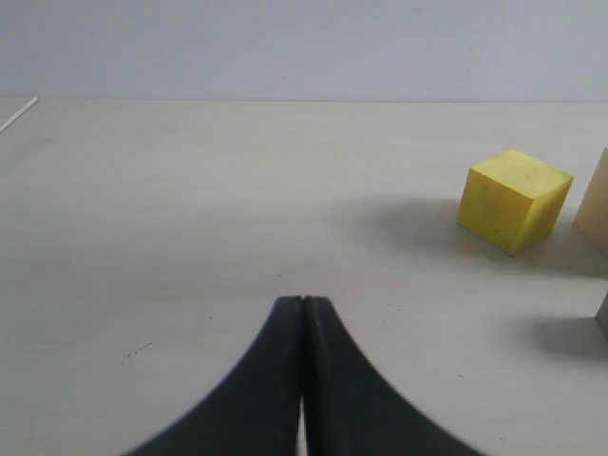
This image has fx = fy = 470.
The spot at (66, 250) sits 40.1 centimetres from the camera.
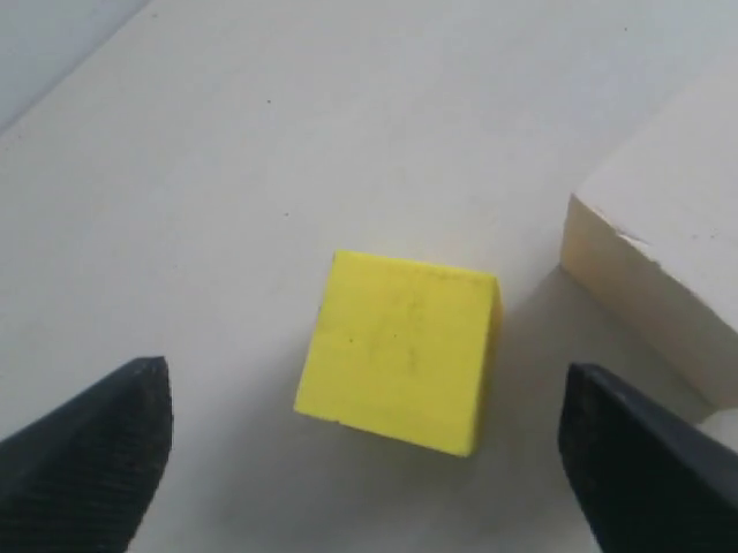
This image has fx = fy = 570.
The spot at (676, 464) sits 8.1 centimetres from the camera.
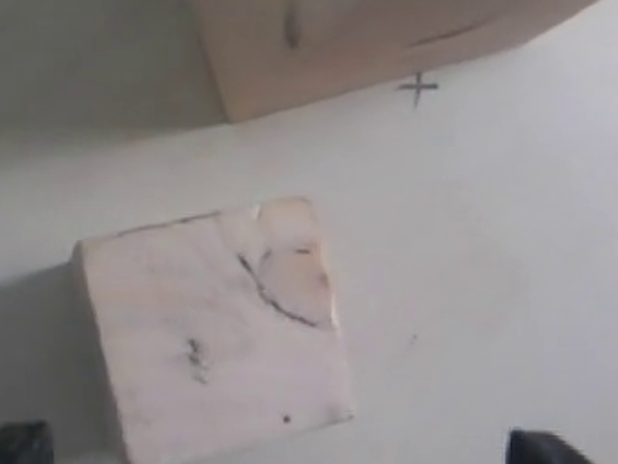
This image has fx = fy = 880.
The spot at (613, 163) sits 21.8 centimetres from the camera.
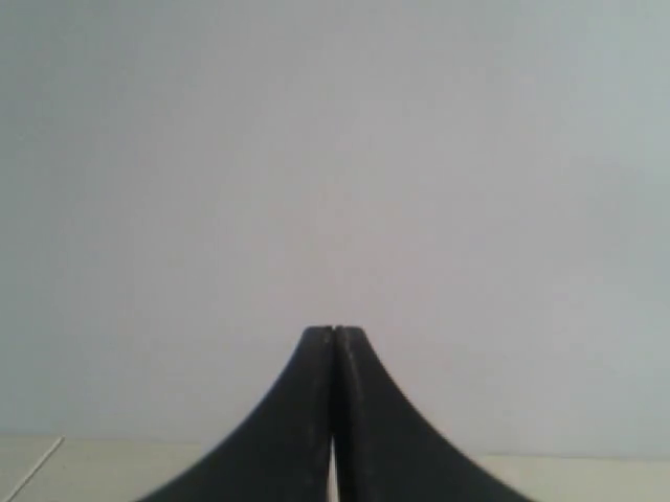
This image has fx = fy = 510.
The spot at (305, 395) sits 8.5 centimetres from the camera.
